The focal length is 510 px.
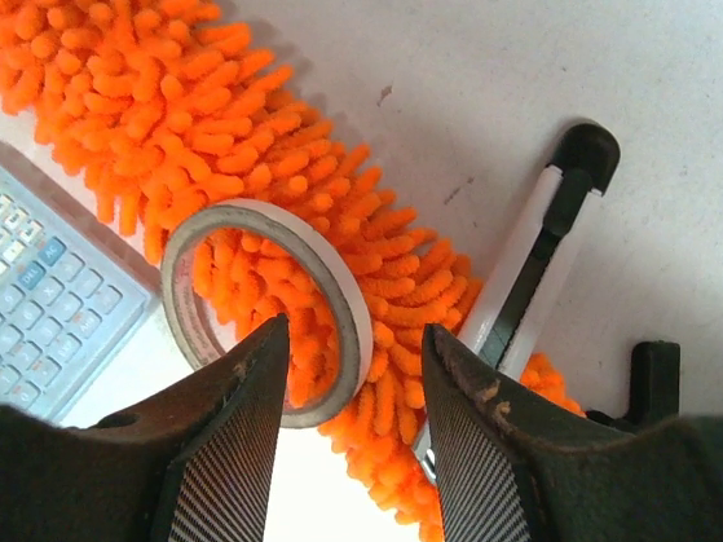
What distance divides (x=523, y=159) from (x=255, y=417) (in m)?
0.182

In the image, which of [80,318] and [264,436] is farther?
[80,318]

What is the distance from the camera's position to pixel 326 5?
23.9cm

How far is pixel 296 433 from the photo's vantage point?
0.225 meters

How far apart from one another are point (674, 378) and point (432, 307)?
4.67 inches

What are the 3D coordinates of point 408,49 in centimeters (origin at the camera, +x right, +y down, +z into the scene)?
(2.2, -10.3, 23.8)

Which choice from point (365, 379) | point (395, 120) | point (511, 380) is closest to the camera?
point (511, 380)

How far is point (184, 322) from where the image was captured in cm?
21.2

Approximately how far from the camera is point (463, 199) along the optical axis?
23.3 centimetres

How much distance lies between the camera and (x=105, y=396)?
0.225 meters

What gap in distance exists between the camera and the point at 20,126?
0.763 feet

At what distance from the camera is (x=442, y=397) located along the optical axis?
110mm

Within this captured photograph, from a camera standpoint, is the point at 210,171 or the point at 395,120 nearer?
the point at 210,171

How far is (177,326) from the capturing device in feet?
0.693

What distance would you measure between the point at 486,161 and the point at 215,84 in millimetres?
122

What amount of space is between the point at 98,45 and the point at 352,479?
207 millimetres

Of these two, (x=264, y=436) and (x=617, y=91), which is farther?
(x=617, y=91)

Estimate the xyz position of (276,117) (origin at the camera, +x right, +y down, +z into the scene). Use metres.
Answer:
(-0.033, -0.059, 0.196)

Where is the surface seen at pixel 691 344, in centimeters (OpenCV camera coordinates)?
(14.9, 3.3, 23.0)

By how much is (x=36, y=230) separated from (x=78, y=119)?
53 millimetres

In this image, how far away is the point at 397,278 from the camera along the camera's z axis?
19.3cm

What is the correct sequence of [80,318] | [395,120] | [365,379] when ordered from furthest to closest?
[395,120] → [80,318] → [365,379]

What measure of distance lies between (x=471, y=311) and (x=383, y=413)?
0.169ft
